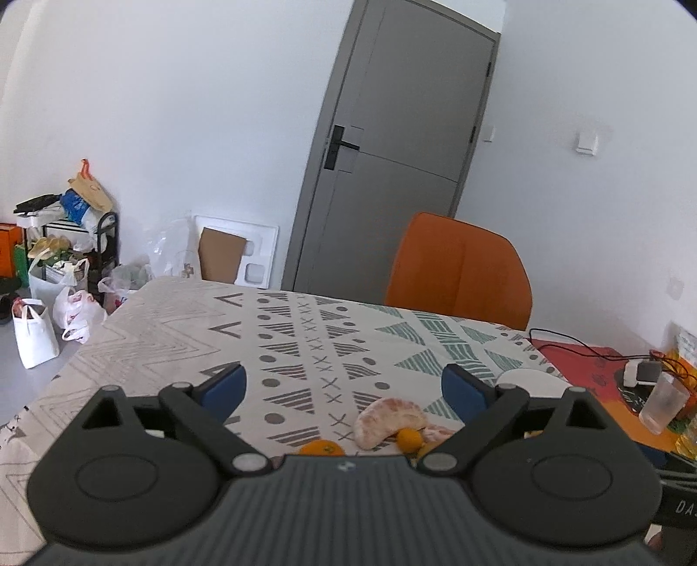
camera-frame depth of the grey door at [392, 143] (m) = 1.57
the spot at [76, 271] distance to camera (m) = 1.11
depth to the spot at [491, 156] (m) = 1.48
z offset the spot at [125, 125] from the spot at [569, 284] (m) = 0.28
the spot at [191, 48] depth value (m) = 1.16
